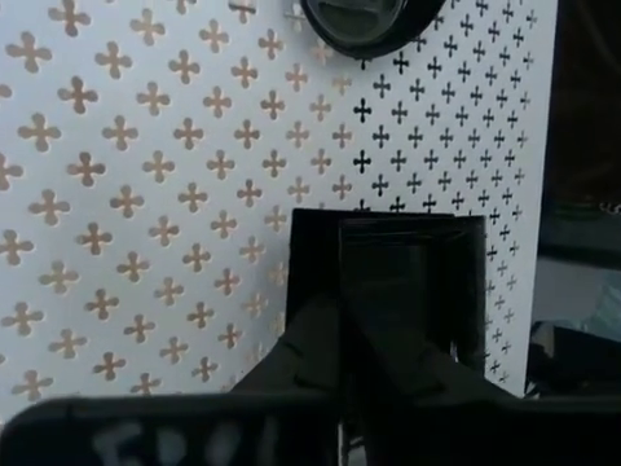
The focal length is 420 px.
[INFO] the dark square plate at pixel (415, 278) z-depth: 12.9 centimetres.
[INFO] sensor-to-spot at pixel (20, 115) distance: 8.5 centimetres.
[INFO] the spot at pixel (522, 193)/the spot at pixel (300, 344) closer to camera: The spot at pixel (300, 344).
